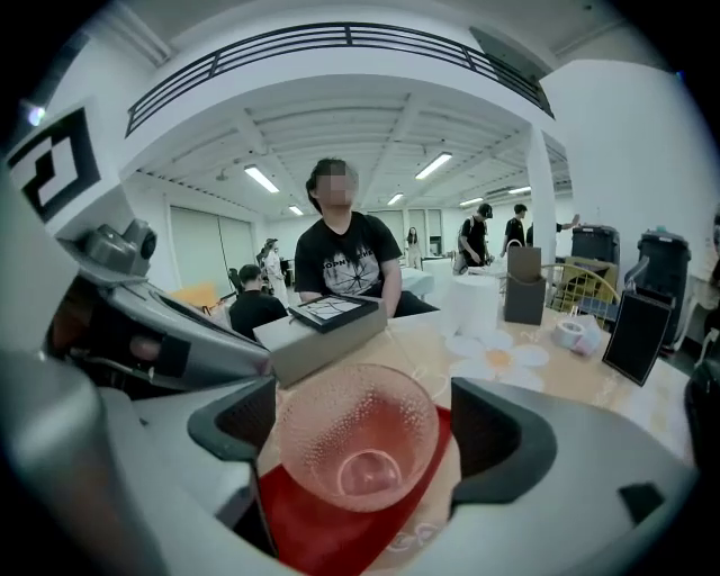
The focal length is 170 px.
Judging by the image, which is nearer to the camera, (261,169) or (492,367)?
(492,367)

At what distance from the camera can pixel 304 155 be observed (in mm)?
2217

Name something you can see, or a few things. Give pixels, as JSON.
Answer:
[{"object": "clear dimpled cup", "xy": [359, 444]}, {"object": "red tray", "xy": [325, 523]}]

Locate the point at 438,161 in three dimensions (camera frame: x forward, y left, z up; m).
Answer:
(2.220, -1.252, 2.144)

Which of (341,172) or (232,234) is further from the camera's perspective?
(232,234)

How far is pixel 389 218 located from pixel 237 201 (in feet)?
13.107

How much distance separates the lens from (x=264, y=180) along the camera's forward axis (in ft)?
7.410

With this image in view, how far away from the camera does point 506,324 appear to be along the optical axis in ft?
0.950

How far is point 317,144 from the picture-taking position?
6.541ft

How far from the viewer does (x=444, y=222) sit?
432.0 centimetres

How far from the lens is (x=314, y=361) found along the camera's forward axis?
9.33 inches

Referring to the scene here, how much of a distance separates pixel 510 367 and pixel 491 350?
0.047m

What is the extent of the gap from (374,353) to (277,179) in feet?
12.369

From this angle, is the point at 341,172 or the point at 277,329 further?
the point at 341,172

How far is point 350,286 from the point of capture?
74.0cm

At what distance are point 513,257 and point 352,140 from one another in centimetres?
277.7

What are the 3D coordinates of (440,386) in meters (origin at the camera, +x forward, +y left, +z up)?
(0.188, -0.100, -0.118)

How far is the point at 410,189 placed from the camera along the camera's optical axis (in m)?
4.030
